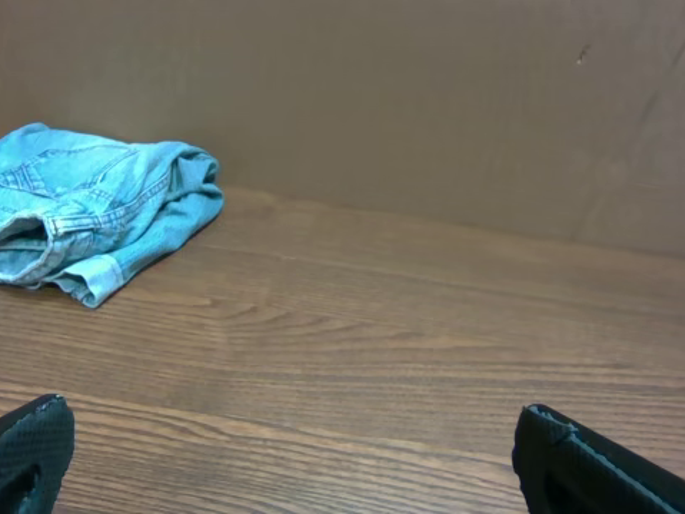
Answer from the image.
> The gripper needs to line up with the denim at x=62, y=208; what side-to-side move does that take? In millimetres, please.
left 182
> What advance is still needed to bring the fingertips level with the denim at x=62, y=208? In millimetres, please. Number only.
268
